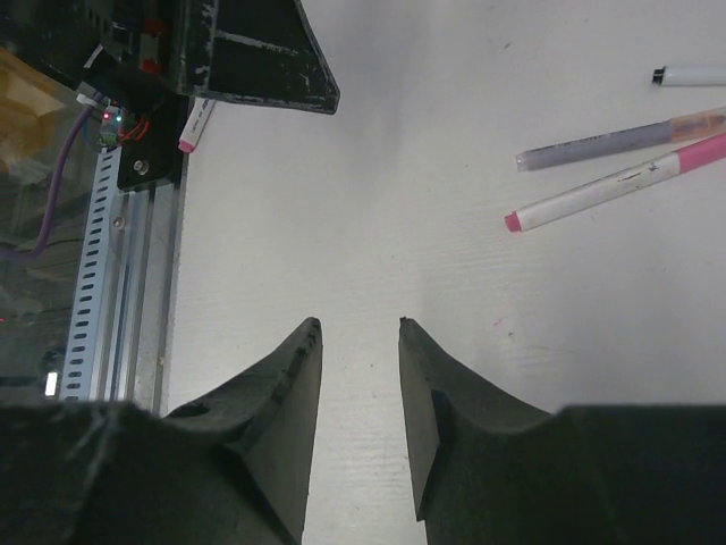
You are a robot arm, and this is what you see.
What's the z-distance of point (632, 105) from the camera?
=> About 25.5 cm.
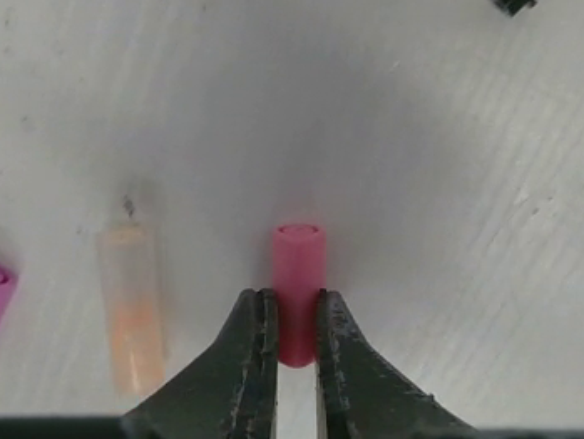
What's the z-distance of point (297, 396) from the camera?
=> About 16.3 cm.
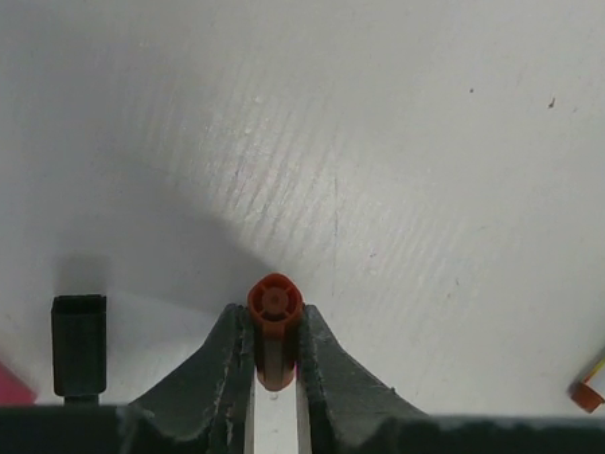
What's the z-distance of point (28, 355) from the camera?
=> About 13.3 cm.
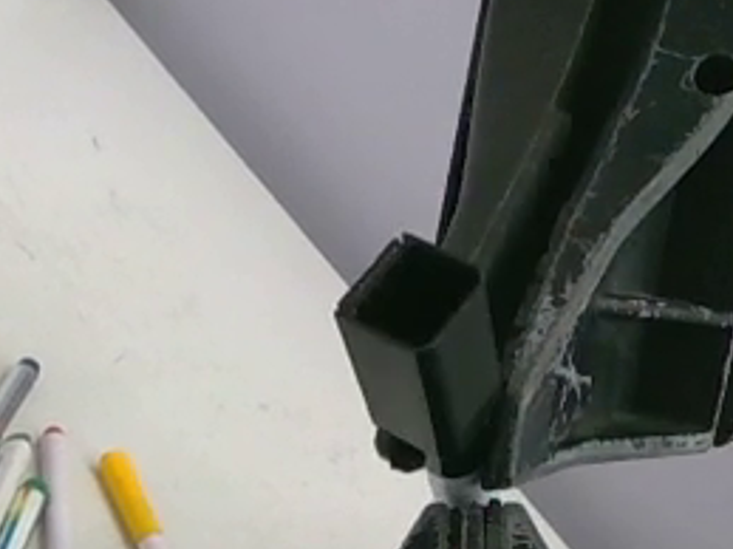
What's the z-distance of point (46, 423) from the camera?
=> About 45.9 cm.
